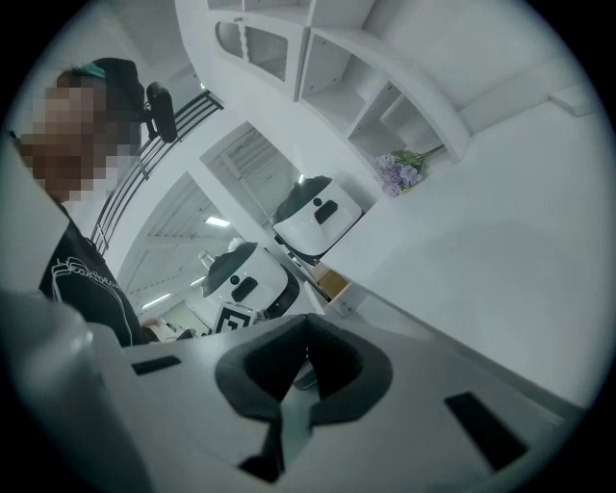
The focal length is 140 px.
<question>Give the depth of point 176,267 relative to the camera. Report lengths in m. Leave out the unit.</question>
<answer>3.20</answer>
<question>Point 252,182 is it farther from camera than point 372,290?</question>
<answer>Yes.</answer>
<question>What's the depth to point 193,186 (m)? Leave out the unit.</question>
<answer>1.94</answer>
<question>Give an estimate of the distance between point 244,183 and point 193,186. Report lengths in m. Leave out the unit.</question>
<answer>1.23</answer>
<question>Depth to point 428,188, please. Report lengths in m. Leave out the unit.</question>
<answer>0.26</answer>
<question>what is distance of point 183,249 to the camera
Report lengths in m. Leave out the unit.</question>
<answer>2.98</answer>
